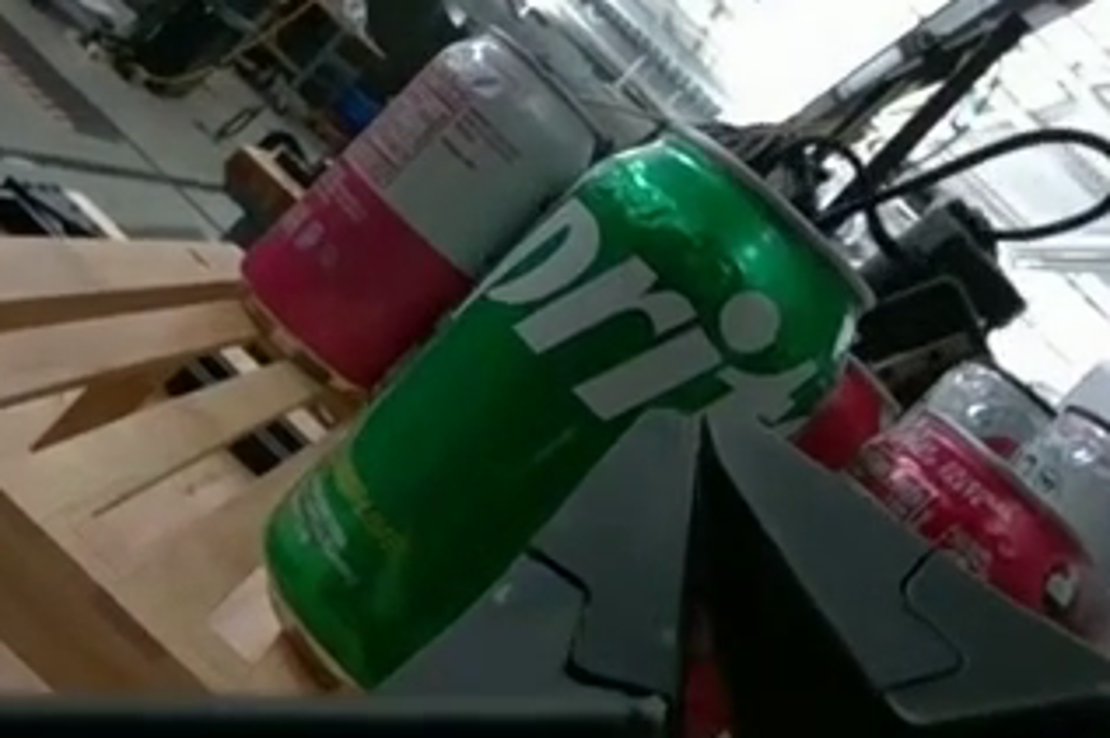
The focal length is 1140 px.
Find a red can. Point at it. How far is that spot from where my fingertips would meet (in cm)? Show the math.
Where the fingertips would meet: at (704, 466), depth ≈ 11.0 cm
Red can: at (477, 148), depth ≈ 36.2 cm
Forward = object depth - fingertip depth = 36.2 - 11.0 = 25.2 cm
Right of the fingertips ≈ -4.9 cm
Down from the fingertips ≈ -5.7 cm
Distance = √(forward² + right² + down²) = √(25.2² + (-4.9)² + (-5.7)²) = 26.3 cm
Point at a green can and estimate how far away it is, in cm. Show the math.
Position in the image: (674, 299)
Edge pixels: (331, 660), (787, 205)
Size in the image = √((787 - 331)² + (660 - 205)²) = 644 px
Physical size ≈ 11.7 cm
Distance = focal length × physical size / size in the image = 1140 × 11.7 / 644 = 20.7 cm
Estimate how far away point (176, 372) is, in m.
0.324
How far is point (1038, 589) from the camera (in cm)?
25.4
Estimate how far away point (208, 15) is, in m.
5.606
